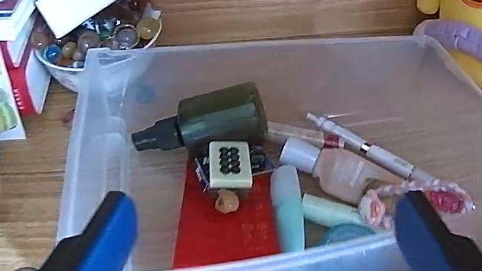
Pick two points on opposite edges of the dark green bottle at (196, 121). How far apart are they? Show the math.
Real span ≈ 3.4 cm
Endpoints: (191, 96), (203, 147)
Span in the image = √((203 - 191)² + (147 - 96)²) = 52 px
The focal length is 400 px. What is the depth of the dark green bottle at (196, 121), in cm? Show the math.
Depth = focal length × real span / span in the image = 400 × 3.4 / 52 = 26.2 cm
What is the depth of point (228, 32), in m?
0.41
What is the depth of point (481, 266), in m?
0.07
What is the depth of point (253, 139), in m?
0.26
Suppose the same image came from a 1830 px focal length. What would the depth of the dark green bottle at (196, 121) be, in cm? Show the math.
Depth = focal length × real span / span in the image = 1830 × 3.4 / 52 = 119.7 cm
